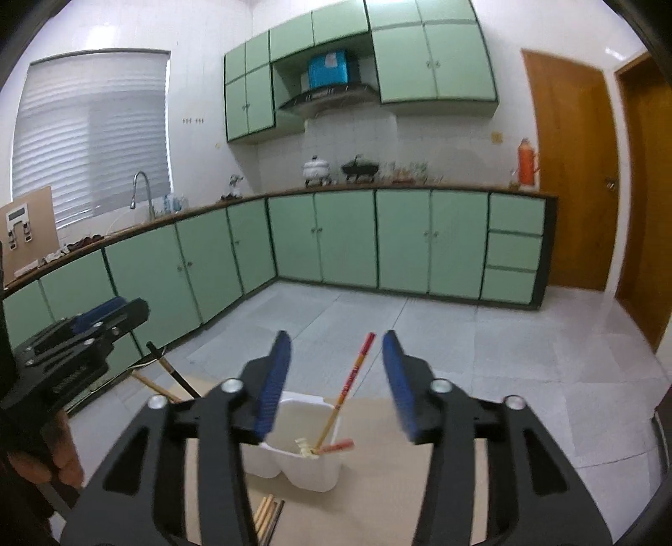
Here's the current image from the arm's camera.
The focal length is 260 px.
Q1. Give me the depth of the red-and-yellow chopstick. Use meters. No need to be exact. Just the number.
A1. 0.2

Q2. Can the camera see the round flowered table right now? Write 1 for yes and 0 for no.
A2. 0

